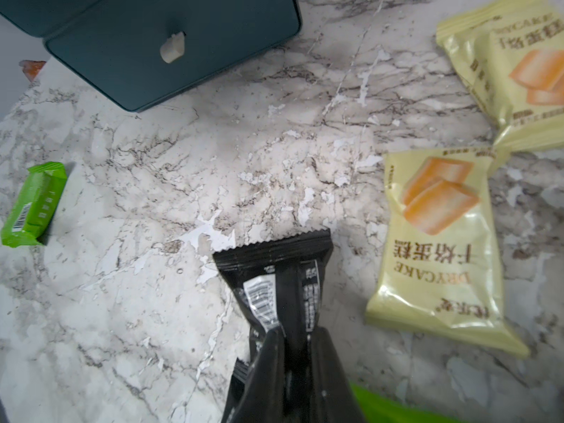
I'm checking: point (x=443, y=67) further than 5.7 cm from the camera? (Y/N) Y.
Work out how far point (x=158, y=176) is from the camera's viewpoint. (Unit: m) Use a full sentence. From the lens, point (x=158, y=176) is about 0.204 m away.
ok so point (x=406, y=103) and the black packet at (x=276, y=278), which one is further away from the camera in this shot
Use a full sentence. Of point (x=406, y=103) and the black packet at (x=276, y=278), the camera is farther from point (x=406, y=103).
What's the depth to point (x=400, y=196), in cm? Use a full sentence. The depth of point (x=400, y=196) is 10.8 cm.
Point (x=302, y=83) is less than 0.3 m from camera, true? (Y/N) Y.
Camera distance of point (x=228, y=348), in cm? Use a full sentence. The distance between the lens and point (x=228, y=348) is 13.3 cm.
